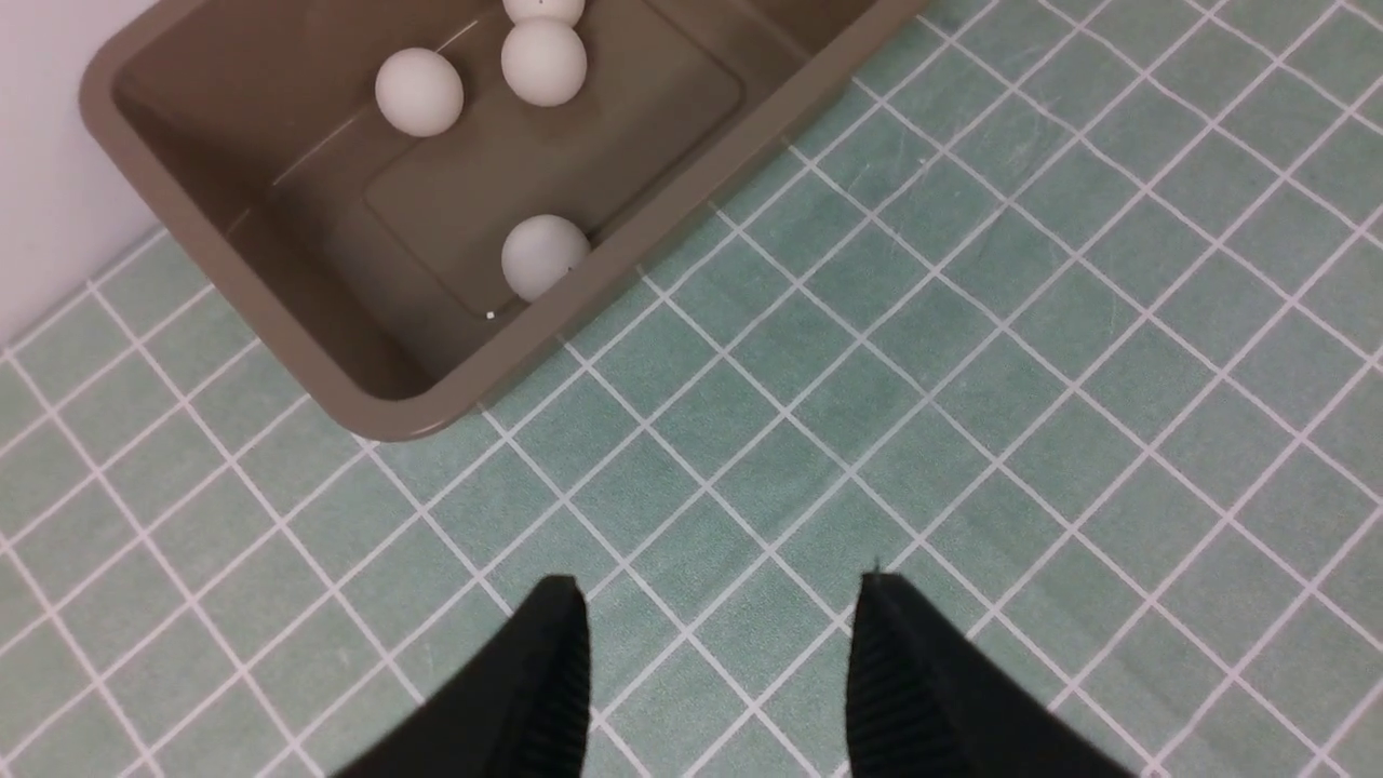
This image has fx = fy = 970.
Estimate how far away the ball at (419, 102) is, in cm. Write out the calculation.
Physical span ≈ 3.8 cm
Opposite edges: (419, 49), (419, 136)
Span in pixels = 136 − 49 = 87 px
Distance from the camera = focal length × physical span / span in pixels = 970 × 3.8 / 87 = 42.4 cm
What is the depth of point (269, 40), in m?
0.43
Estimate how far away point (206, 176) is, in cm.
42.5
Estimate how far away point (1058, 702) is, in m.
0.38
